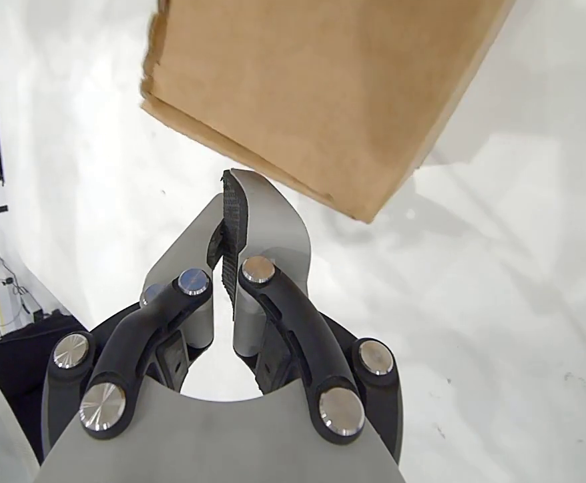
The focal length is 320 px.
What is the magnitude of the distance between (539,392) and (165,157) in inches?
8.82

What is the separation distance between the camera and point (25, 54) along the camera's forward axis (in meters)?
0.24

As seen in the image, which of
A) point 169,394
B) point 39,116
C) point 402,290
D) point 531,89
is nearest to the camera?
point 169,394

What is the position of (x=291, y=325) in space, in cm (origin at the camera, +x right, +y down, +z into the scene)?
(-0.1, 1.9, 7.7)

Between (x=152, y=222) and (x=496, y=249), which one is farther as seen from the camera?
(x=152, y=222)

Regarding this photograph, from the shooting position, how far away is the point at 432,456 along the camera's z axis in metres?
0.18

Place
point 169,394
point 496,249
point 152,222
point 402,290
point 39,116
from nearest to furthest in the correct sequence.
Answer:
point 169,394
point 496,249
point 402,290
point 152,222
point 39,116

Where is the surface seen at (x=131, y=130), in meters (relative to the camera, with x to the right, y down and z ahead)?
(-0.119, -0.078, 0.208)

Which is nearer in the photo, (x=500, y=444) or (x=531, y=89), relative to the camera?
(x=531, y=89)

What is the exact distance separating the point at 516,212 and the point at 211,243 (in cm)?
11.1

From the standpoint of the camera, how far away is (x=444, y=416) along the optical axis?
0.17 m

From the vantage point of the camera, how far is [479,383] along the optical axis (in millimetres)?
155

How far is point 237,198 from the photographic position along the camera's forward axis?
106 mm

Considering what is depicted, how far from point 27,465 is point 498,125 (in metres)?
0.79

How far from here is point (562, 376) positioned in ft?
0.45

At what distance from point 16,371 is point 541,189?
807 mm

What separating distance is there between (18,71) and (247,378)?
1.172 feet

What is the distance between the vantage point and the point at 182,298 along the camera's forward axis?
0.08m

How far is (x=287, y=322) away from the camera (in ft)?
0.26

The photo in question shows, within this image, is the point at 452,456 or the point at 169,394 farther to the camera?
the point at 452,456

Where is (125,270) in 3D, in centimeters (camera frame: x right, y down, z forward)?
(-14.8, 2.8, 26.7)

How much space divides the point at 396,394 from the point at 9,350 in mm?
798

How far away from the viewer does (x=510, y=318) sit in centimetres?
14.0
